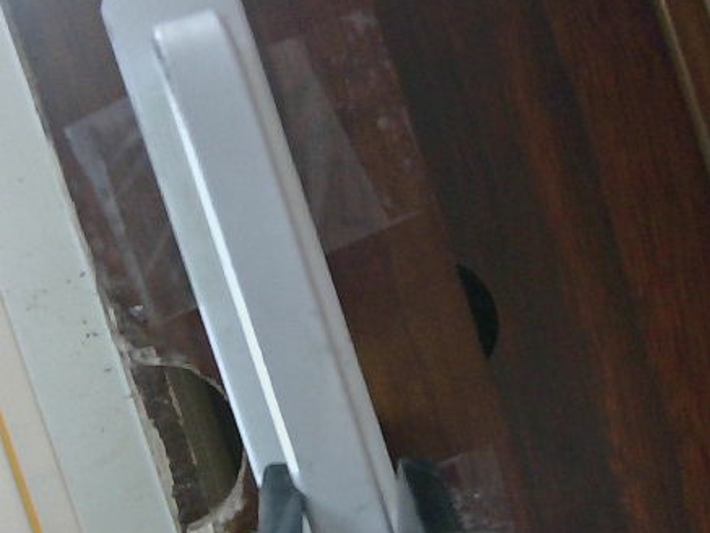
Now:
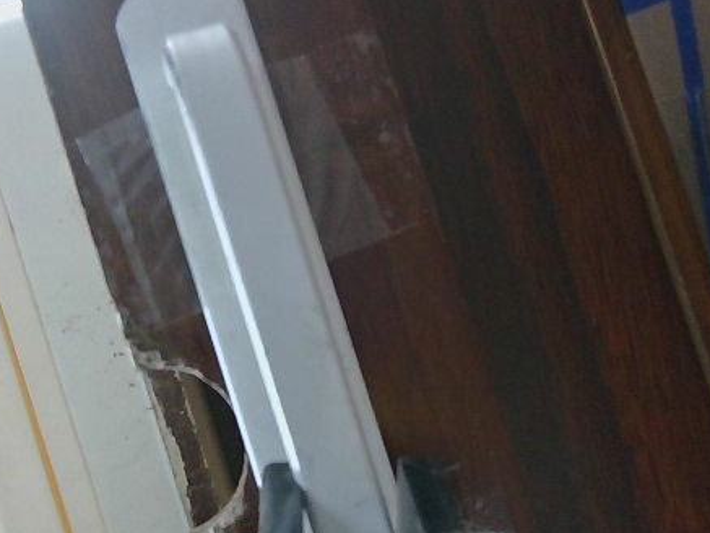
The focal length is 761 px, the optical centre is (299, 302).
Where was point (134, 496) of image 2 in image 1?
[113, 496]
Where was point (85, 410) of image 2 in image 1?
[55, 399]
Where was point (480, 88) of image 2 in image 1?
[510, 18]
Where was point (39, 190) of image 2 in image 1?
out of view
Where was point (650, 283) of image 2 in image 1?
[706, 247]
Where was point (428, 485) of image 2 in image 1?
on the gripper
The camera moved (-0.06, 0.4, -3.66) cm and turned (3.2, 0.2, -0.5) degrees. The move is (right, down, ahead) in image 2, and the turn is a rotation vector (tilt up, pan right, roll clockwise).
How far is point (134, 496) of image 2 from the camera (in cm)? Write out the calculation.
Same point in image 1: (113, 496)
Lens distortion: small
Without the rotation = (113, 496) rotated by (-3.2, -0.2, 0.5) degrees = (105, 540)
Disparity in y = 540 - 496 = 44 px
Pixels from centre = 540 - 302 = 238 px
Depth = (focal length * move down - pixels from centre * move ahead) / disparity = (761 * 0.4 - 238 * (-3.66)) / 44 = (304.4 - (-871.08)) / 44 = 1175.48 / 44 = 26.7 cm
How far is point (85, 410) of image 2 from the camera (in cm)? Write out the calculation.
Same point in image 1: (55, 399)
Lens distortion: small
Without the rotation = (55, 399) rotated by (-3.2, -0.2, 0.5) degrees = (49, 441)
Disparity in x = 49 - 85 = -36 px
Pixels from centre = 49 - 299 = -250 px
Depth = (focal length * move right - pixels from centre * move ahead) / disparity = (761 * (-0.06) - (-250) * (-3.66)) / (-36) = (-45.66 - 915) / (-36) = -960.66 / (-36) = 26.7 cm
